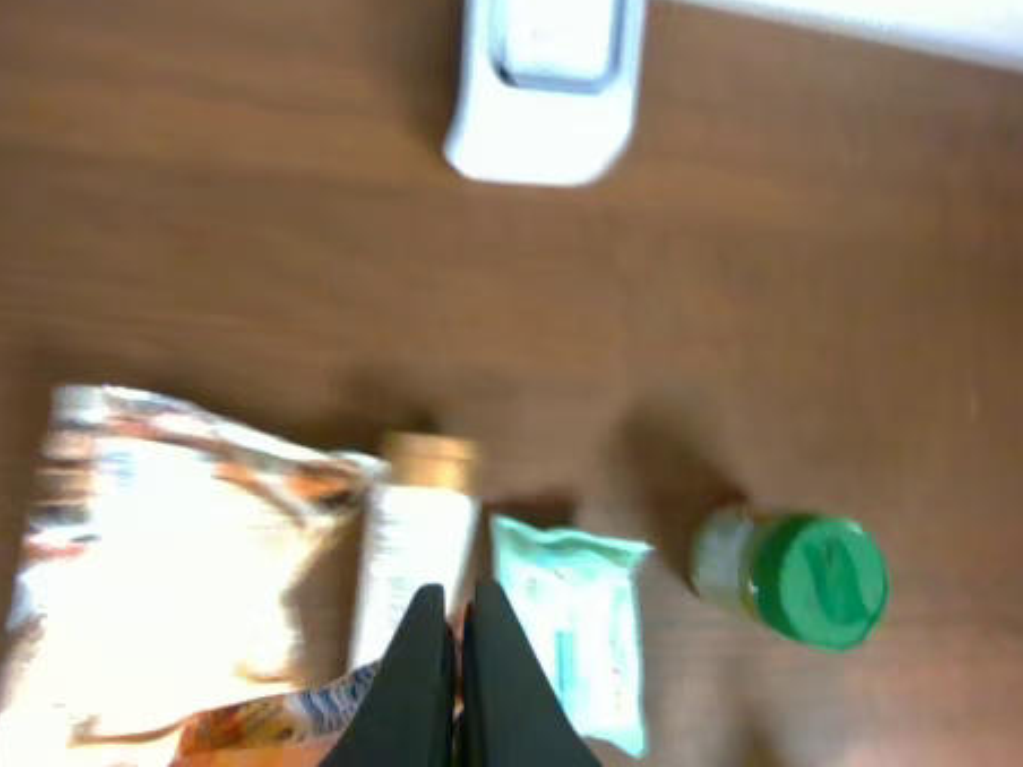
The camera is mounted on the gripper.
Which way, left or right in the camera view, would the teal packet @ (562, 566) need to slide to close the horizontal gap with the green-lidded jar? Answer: right
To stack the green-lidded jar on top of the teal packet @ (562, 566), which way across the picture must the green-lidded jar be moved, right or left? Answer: left
